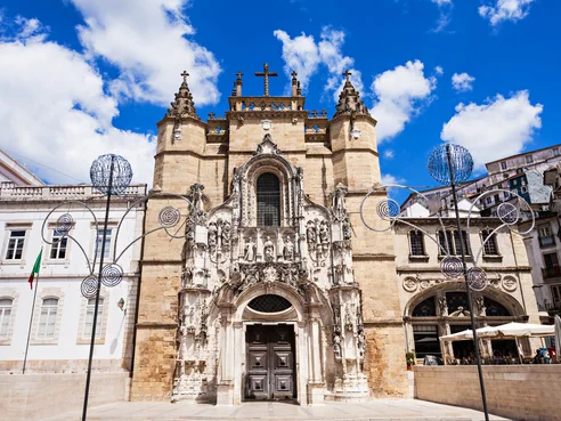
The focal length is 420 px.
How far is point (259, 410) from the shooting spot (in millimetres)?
15923

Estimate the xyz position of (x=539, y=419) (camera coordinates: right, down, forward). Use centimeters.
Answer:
(779, 627, 1294)

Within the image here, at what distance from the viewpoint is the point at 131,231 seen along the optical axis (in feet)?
70.5

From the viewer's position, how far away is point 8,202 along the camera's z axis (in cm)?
2174

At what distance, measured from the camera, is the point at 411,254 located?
980 inches

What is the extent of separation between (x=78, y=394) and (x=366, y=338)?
40.6 feet

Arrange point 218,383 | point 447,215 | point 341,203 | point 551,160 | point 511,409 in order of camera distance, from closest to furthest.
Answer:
1. point 511,409
2. point 218,383
3. point 341,203
4. point 447,215
5. point 551,160

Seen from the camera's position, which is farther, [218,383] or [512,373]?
[218,383]

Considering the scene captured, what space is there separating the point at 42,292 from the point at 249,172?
11.7m

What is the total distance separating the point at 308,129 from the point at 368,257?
8493 mm

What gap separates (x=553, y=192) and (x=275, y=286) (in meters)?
25.0

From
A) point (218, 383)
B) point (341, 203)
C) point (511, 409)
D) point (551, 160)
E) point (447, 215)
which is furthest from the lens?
point (551, 160)

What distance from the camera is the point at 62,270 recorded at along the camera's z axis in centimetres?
2067

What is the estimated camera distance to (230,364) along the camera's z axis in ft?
59.9

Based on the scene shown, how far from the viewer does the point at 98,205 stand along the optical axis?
22.1 m

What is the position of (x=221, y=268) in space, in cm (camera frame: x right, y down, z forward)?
(-286, 281, 2038)

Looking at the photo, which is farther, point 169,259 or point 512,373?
point 169,259

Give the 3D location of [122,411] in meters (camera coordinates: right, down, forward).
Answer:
(-5.84, 7.41, 15.45)

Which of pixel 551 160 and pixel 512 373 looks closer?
pixel 512 373

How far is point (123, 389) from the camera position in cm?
1885

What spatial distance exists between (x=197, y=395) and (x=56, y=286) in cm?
878

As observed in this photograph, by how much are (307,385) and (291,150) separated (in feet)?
39.3

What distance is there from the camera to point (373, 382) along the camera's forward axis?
19.2m
